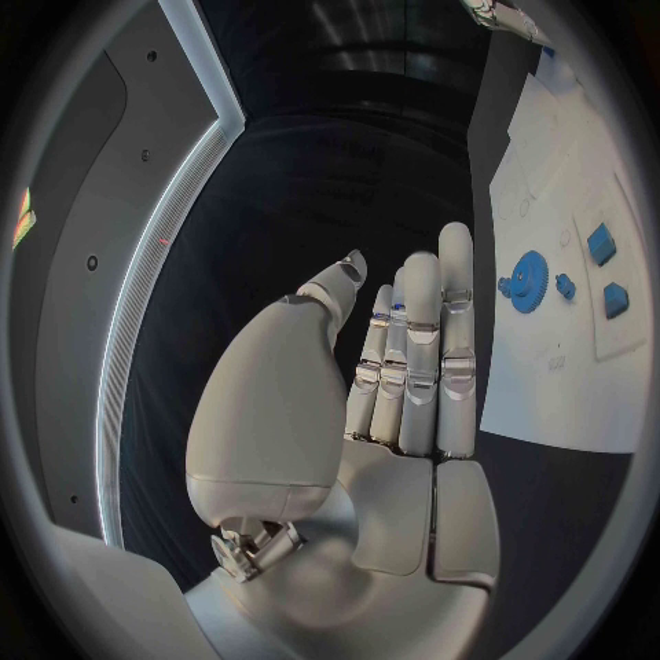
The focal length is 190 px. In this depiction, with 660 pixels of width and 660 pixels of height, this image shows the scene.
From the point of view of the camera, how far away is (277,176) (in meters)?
0.880

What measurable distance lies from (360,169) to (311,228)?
0.362 meters

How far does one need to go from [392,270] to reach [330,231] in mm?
286

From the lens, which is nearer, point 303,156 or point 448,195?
point 448,195

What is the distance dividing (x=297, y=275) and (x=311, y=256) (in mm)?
84

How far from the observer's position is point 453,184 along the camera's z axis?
67.8cm

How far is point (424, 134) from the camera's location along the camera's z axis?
2.512 ft

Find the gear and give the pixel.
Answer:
(528,282)

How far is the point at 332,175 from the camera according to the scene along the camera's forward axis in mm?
806

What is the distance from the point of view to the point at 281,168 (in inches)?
35.03

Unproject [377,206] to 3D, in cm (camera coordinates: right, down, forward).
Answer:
(19.1, -42.6, 72.3)

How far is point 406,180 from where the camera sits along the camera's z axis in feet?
2.381

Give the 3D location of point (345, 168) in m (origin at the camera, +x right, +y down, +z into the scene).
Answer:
(0.065, -0.650, 0.800)

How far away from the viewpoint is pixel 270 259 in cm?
76.5

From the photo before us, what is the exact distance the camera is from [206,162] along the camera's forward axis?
100.6 cm

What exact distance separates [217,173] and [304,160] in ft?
2.356

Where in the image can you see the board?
(550,399)

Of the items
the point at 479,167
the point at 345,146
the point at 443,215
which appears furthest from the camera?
the point at 345,146

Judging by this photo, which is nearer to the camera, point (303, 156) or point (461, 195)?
point (461, 195)
